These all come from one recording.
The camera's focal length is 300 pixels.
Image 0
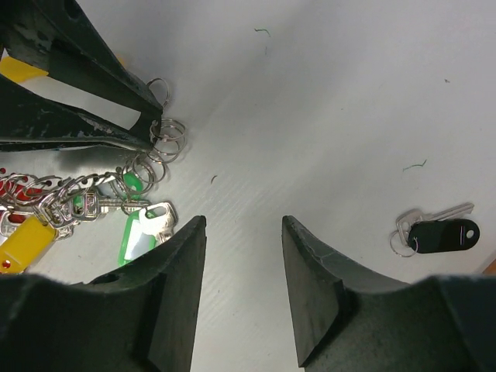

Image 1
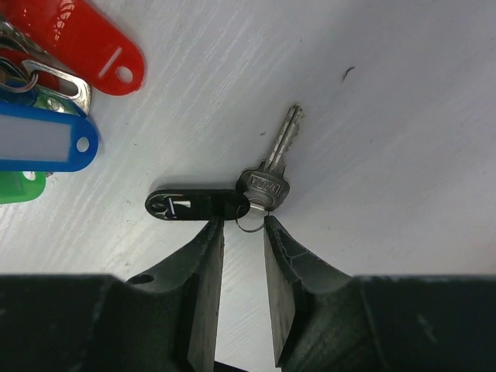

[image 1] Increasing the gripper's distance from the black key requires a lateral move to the right.
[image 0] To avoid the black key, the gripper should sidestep left.
